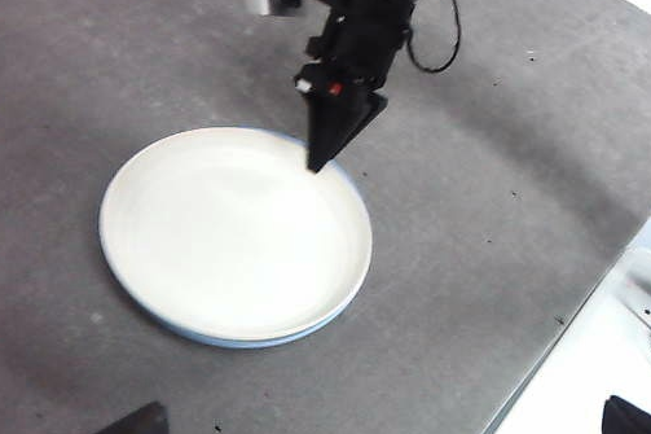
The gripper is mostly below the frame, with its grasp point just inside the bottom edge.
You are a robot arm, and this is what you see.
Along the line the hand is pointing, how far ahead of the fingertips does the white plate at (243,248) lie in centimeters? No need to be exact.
39 centimetres.
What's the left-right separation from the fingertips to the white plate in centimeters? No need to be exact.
Left: 13 centimetres.
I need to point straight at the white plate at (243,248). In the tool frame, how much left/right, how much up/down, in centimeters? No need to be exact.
Left: 13 centimetres; down: 9 centimetres.
